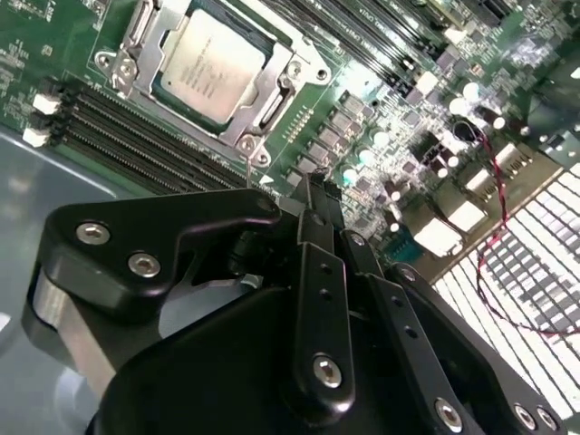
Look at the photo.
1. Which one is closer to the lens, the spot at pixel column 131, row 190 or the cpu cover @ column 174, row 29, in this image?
The cpu cover @ column 174, row 29.
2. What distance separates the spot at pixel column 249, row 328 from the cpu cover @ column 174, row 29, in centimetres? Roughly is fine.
About 15 centimetres.
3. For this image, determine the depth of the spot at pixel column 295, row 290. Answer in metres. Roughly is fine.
About 0.09 metres.
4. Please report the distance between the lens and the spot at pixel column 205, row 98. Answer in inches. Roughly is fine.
About 7 inches.
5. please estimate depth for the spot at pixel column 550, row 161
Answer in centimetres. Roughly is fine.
About 18 centimetres.
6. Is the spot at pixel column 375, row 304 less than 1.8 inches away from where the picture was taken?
No.
